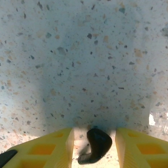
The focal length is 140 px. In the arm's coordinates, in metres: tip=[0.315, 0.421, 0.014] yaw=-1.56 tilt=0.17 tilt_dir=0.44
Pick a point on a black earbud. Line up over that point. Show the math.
Black earbud: at (98, 145)
Going straight down, the gripper lands at: (95, 134)
Offset right in the picture: about 0.003 m
Offset up in the picture: about 0.004 m
Picture right, in the arm's axes = (cos(yaw), sin(yaw)) = (cos(-1.56), sin(-1.56)) = (0.011, -1.000)
Picture up, in the arm's axes = (-sin(yaw), cos(yaw)) = (1.000, 0.011)
Move = offset right * picture right + offset up * picture up = 0.003 * (0.011, -1.000) + 0.004 * (1.000, 0.011) = (0.004, -0.003) m
Goal = tip + move = (0.315, 0.421) + (0.004, -0.003) = (0.319, 0.418) m
Length of the move = sqrt(0.004^2 + (-0.003)^2) = 0.005 m
Already lined up (within 0.02 m)? 0.005 < 0.02, so yes
